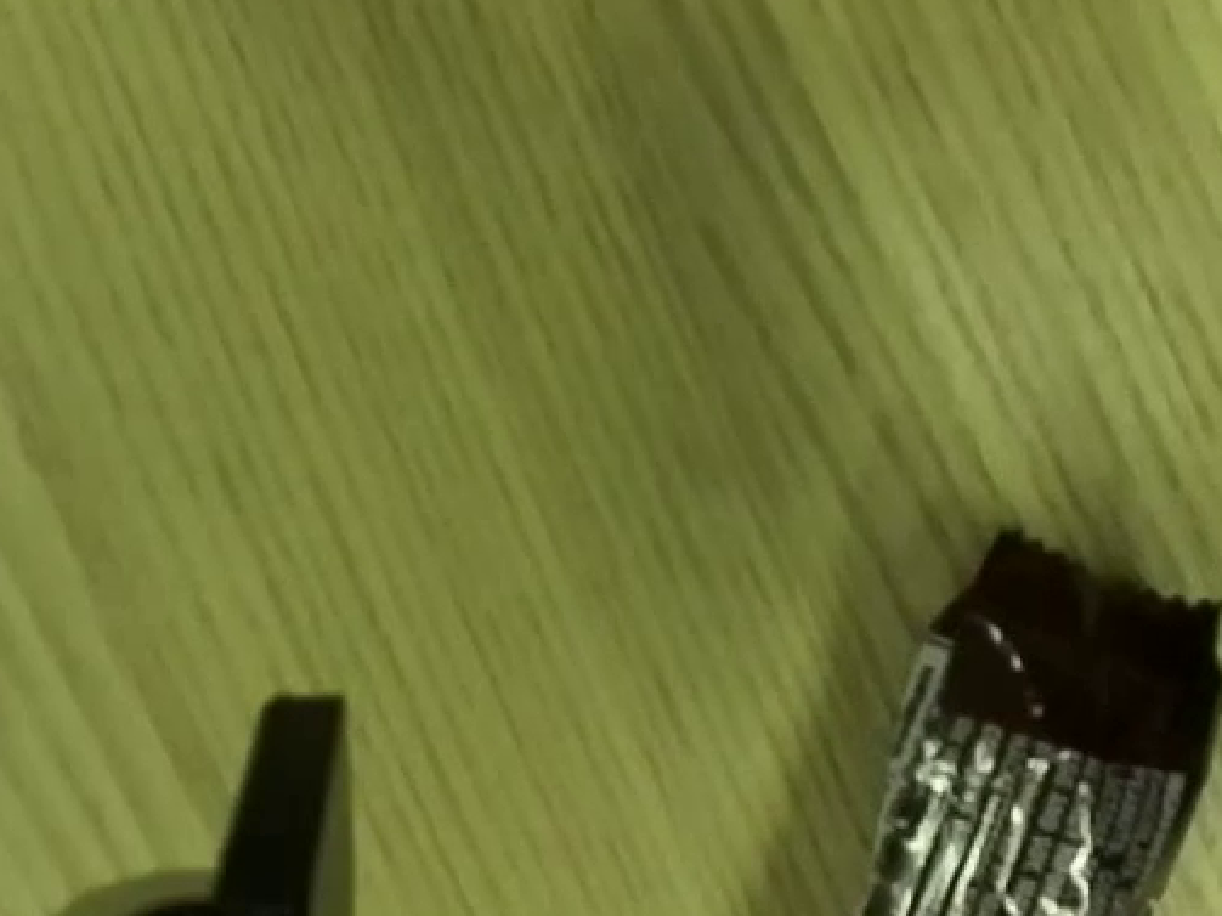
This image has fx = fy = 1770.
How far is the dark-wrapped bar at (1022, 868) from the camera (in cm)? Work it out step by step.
True size ≈ 2.9 cm
Edges: (877, 828), (1151, 904)
Size in pixels = √((1151 - 877)² + (904 - 828)²) = 284 px
Distance = focal length × true size / size in pixels = 1770 × 2.9 / 284 = 18.1 cm
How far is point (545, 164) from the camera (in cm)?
19.5
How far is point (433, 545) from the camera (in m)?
0.206
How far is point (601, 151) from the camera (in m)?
0.194
